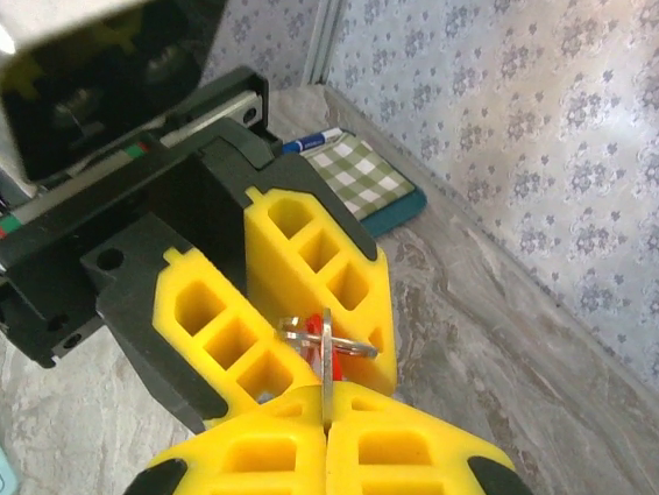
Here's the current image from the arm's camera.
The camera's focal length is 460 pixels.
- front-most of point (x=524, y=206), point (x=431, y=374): point (x=431, y=374)
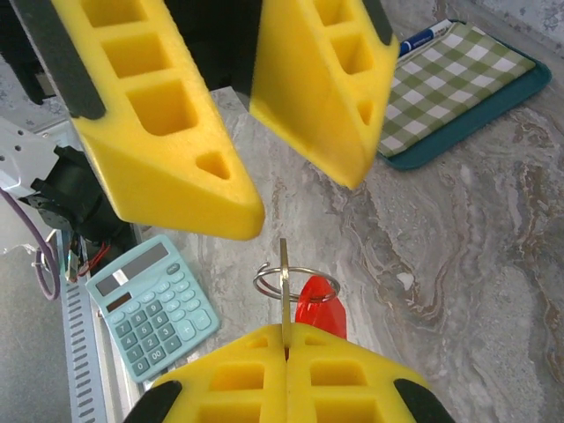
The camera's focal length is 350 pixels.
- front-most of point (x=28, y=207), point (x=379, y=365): point (x=379, y=365)
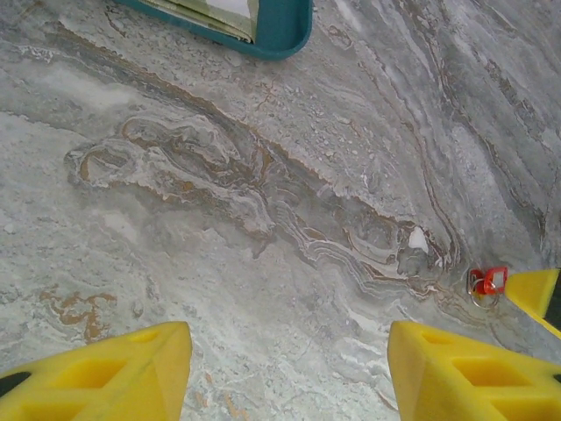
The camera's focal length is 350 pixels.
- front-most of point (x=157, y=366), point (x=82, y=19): point (x=157, y=366)
